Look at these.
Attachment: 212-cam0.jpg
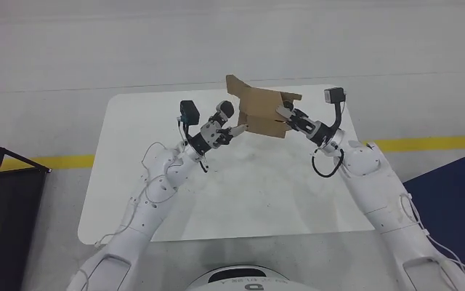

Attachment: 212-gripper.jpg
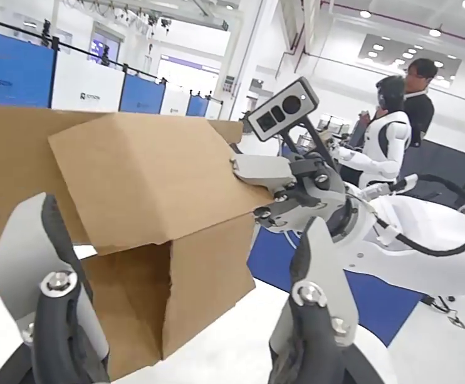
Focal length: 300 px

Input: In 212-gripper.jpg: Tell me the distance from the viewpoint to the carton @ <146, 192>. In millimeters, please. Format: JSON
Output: {"result_mm": 144}
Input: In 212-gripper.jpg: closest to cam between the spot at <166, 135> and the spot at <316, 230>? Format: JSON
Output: {"result": "spot at <316, 230>"}
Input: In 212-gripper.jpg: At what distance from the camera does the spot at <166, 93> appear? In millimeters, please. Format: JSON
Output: {"result_mm": 5523}
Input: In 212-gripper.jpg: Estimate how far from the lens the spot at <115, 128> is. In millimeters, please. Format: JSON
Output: {"result_mm": 152}
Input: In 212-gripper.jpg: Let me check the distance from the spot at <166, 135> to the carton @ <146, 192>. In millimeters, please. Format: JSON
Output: {"result_mm": 47}
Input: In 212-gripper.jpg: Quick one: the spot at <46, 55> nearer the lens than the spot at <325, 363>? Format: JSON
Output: {"result": false}
